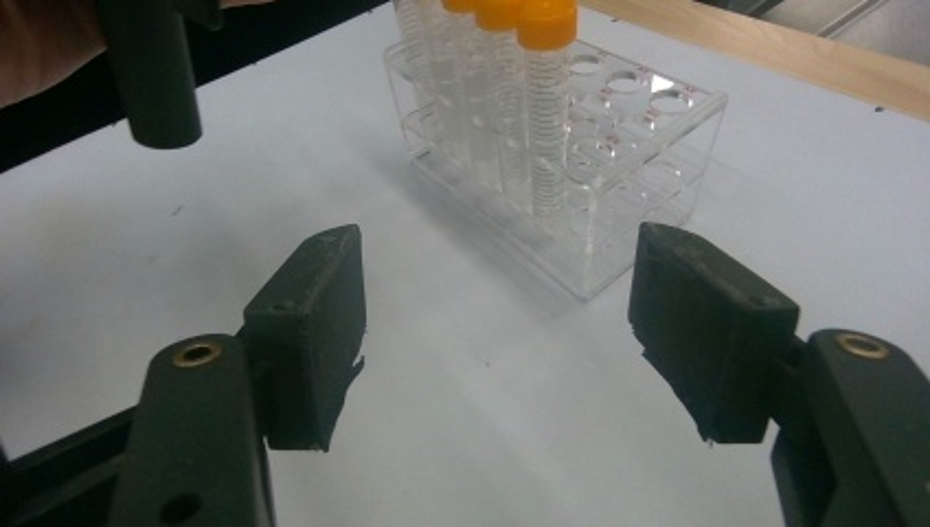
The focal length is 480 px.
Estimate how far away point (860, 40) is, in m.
1.538
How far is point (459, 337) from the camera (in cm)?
22.5
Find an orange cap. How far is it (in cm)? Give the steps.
Location: (547, 23)
Opposite edges: (518, 25), (575, 25)
Apparent size = 575 − 518 = 57 px
True size ≈ 1.9 cm
Distance from the camera = focal length × true size ÷ apparent size = 480 × 1.9 ÷ 57 = 16.0 cm
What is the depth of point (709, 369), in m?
0.079
